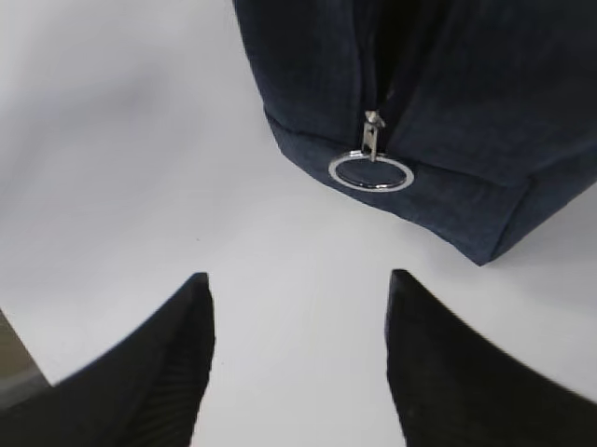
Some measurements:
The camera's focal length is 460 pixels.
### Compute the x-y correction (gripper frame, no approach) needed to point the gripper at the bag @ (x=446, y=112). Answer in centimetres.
4.1 to the right; 4.5 up

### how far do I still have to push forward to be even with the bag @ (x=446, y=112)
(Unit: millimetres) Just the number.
21

